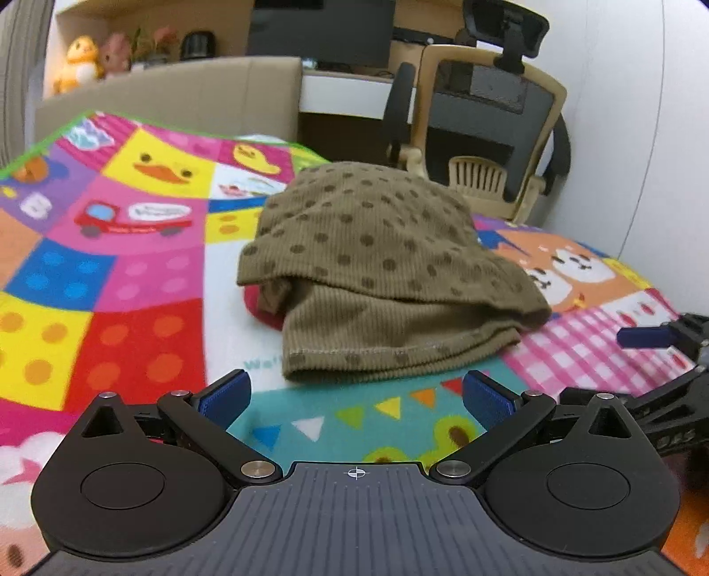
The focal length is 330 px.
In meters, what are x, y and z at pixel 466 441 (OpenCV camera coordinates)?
(0.059, 0.079, 0.156)

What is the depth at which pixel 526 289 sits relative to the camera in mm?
246

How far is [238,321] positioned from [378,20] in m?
1.682

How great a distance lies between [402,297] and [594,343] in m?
0.195

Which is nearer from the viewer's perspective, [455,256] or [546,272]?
[455,256]

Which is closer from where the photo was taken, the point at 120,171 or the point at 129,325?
the point at 129,325

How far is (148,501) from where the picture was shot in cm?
4.3

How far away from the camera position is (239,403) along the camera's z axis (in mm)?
123

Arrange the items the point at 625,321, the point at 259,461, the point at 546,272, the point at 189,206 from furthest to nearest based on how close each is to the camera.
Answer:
the point at 189,206, the point at 546,272, the point at 625,321, the point at 259,461

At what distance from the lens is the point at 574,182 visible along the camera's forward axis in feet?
2.767

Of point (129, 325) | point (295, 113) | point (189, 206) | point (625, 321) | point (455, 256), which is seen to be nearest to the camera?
point (129, 325)

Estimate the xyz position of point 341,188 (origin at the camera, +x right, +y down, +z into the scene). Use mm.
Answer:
(-11, -89, 270)

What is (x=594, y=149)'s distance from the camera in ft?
2.383

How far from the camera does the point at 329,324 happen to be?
0.636ft

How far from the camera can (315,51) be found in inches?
48.93

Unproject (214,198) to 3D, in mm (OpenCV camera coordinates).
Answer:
(-221, -149, 470)

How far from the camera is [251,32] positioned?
3.832ft

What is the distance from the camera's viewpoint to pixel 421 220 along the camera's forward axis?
0.288 meters

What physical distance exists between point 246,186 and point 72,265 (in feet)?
1.281

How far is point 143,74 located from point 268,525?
1.541 m

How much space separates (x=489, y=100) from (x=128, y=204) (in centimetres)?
93.5

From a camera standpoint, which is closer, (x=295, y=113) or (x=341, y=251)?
(x=341, y=251)

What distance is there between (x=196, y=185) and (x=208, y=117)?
0.796m
